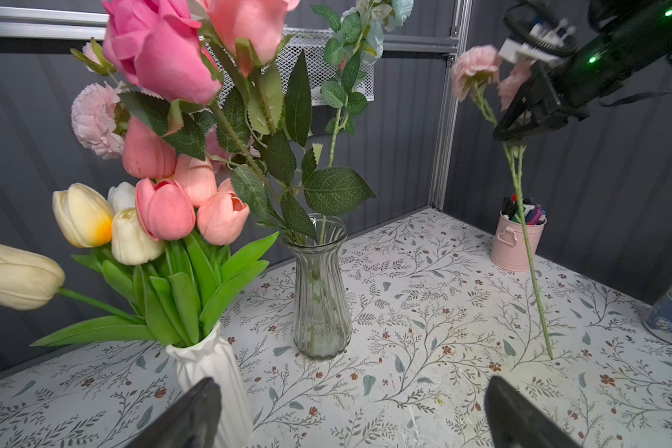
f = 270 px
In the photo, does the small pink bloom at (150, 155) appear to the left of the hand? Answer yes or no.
yes
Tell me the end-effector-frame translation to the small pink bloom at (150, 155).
left by 151 mm, up by 44 mm, forward by 148 mm
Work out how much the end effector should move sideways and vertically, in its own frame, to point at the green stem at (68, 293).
left by 205 mm, down by 38 mm
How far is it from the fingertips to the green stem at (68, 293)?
roughly 230 mm
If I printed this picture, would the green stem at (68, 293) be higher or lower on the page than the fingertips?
higher
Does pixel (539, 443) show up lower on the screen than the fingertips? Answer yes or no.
yes
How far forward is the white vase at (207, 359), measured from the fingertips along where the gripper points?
roughly 134 mm
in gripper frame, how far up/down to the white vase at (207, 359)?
down by 146 mm
